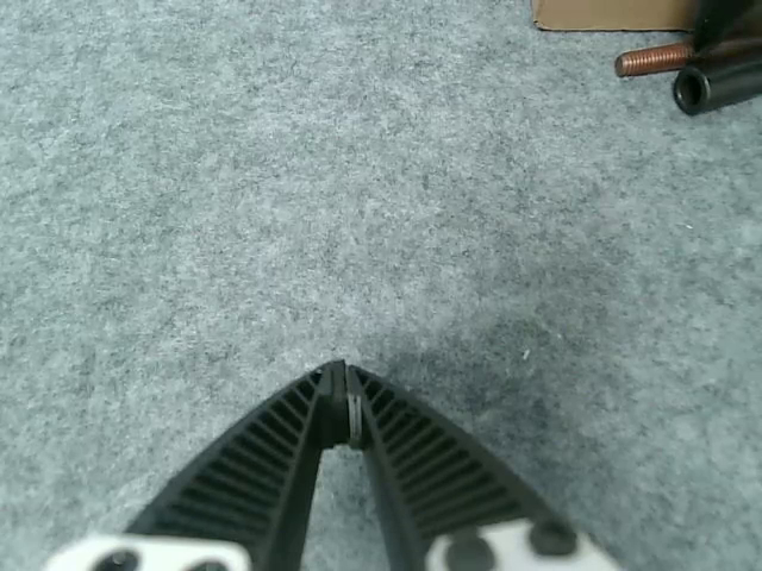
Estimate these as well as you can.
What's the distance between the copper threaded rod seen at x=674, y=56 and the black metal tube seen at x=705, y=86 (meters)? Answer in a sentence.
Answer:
From the copper threaded rod seen at x=674, y=56 to the black metal tube seen at x=705, y=86 it is 0.025 m.
